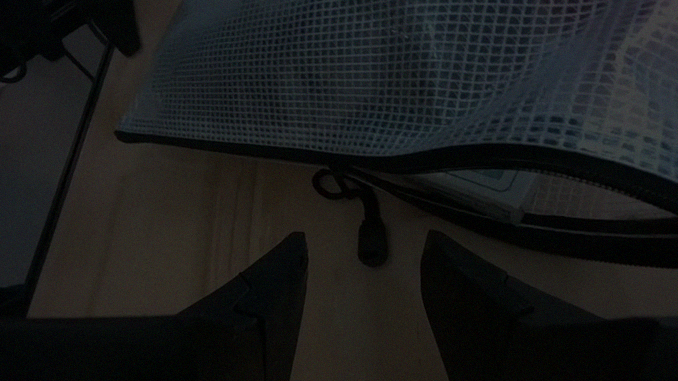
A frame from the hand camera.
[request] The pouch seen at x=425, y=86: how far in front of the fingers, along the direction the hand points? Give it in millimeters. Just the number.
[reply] 26
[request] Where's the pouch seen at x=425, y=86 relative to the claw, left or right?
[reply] right
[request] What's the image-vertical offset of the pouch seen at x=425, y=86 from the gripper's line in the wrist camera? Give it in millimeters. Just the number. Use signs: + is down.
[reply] -48
